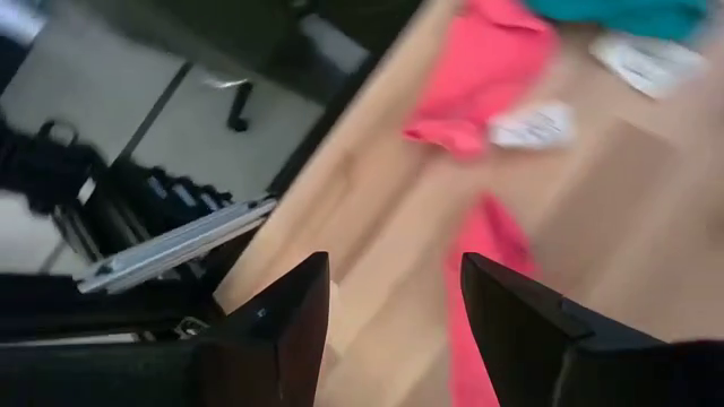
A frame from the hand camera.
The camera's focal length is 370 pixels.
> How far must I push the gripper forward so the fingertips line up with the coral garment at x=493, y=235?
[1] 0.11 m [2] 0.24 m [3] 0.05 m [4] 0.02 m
1
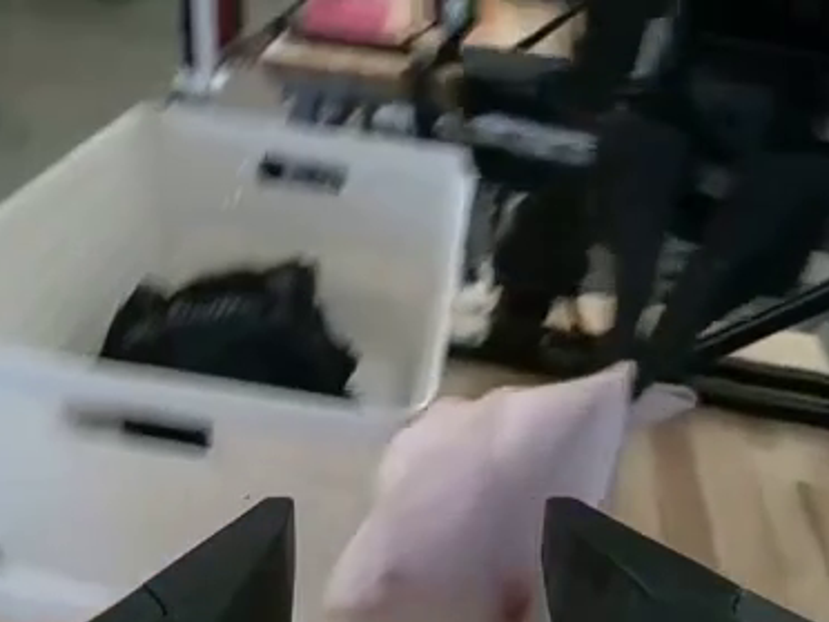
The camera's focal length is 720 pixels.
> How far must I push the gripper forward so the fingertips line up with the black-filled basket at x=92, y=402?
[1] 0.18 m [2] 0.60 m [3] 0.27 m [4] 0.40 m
3
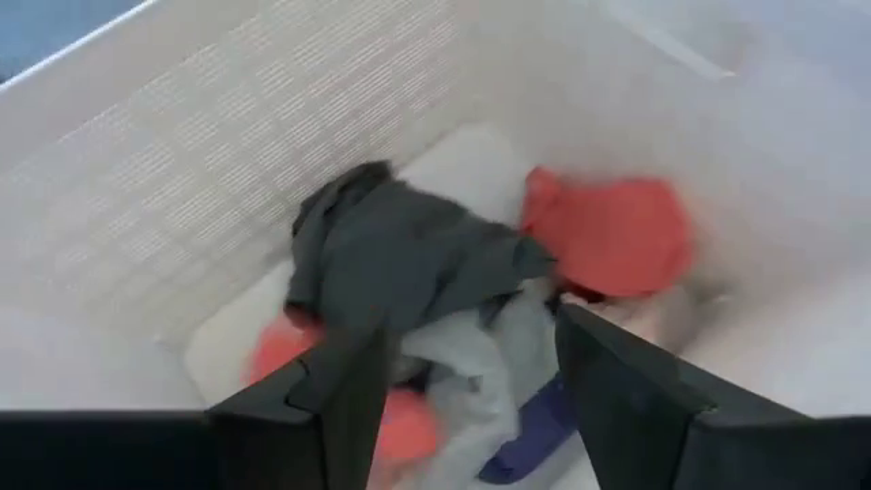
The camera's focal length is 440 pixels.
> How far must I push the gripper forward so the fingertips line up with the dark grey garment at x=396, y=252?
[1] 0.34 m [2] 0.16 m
2
